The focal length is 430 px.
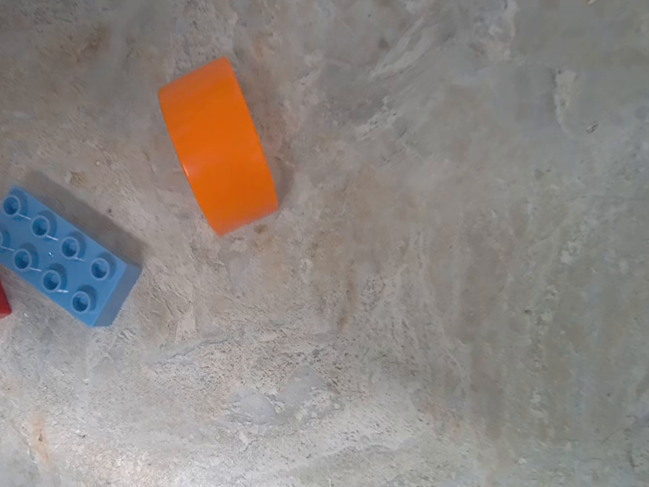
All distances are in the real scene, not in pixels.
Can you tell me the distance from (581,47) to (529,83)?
2.5cm

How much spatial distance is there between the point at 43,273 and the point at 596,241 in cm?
24.3

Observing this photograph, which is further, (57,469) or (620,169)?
(620,169)

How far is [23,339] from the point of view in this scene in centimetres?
19.1

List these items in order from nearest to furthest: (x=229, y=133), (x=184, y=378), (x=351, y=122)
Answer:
(x=229, y=133) → (x=184, y=378) → (x=351, y=122)

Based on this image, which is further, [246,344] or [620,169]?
[620,169]

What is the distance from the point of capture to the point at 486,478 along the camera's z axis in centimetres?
19.7

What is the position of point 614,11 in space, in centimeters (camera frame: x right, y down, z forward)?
(12.0, -8.8, 22.6)

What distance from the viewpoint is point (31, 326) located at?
19.2 centimetres

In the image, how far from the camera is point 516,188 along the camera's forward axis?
0.215 m

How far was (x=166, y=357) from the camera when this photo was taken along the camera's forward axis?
195 mm

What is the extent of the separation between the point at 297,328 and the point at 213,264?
4.9 centimetres

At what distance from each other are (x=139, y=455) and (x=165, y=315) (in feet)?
0.215

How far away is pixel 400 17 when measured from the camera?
221 mm

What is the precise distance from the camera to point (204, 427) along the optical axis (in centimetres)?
19.1

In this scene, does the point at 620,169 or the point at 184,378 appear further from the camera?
the point at 620,169

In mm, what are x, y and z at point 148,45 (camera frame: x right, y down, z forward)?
(-86, -87, 214)

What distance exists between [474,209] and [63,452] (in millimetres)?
224

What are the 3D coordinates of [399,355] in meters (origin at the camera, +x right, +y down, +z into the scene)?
(0.033, 0.050, 0.202)

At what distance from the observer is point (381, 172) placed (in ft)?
0.696

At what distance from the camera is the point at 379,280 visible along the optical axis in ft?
0.675

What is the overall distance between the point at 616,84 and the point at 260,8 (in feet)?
0.523

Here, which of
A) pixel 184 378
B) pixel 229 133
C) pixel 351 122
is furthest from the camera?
pixel 351 122
